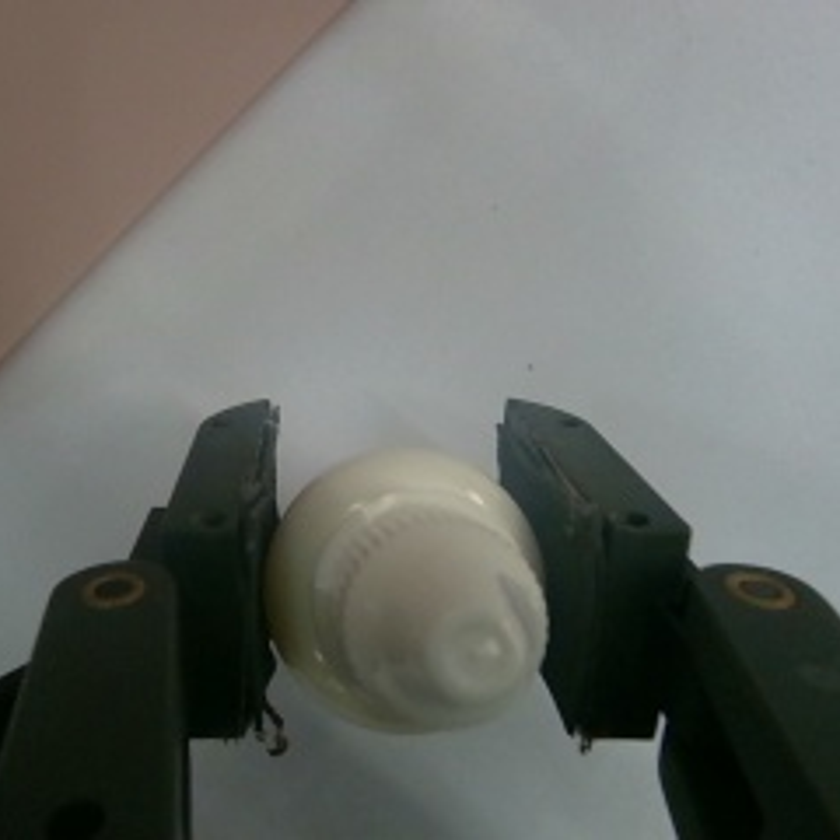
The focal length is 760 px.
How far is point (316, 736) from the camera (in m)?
0.129
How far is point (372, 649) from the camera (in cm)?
7.3
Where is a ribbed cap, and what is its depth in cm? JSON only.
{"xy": [407, 586], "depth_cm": 7.3}
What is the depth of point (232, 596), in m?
0.075
